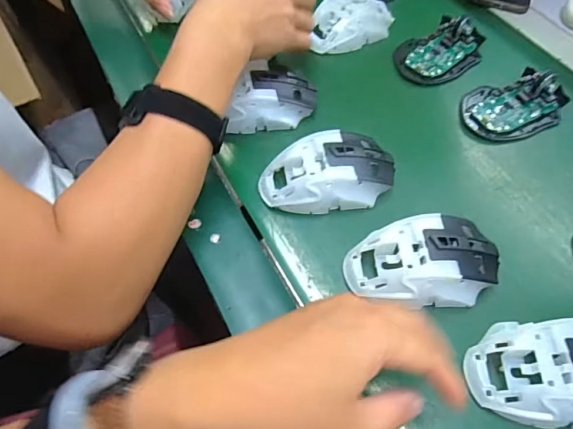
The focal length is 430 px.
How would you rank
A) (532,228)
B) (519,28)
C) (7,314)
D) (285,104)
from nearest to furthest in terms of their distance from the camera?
(7,314), (532,228), (285,104), (519,28)

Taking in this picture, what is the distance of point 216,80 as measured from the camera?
12.77 inches

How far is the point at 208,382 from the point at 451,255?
7.48 inches

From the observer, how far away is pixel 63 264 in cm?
25.8

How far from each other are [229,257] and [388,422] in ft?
0.580

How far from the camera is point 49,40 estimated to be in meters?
0.856

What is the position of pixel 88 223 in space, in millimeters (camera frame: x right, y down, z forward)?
(-117, 5, 264)

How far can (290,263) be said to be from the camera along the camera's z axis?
0.337 metres

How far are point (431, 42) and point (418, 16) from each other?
57 mm

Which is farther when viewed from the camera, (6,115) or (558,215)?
(6,115)

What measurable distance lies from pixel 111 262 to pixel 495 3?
1.759 feet

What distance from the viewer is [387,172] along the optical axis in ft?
1.187

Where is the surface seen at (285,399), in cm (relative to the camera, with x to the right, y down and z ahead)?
(0.0, 7.9, 18.2)

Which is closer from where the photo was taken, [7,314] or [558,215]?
[7,314]

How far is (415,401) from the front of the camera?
0.217m

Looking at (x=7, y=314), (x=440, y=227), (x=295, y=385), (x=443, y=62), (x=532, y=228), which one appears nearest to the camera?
(x=295, y=385)

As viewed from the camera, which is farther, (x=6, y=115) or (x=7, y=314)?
(x=6, y=115)

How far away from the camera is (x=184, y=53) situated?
0.317 metres

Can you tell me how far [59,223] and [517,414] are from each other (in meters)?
0.300

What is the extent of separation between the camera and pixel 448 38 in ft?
1.516

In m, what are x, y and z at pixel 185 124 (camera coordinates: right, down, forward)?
(-0.071, -0.064, 0.308)

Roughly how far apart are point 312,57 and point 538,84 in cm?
23.8

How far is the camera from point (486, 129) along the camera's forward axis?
397 millimetres
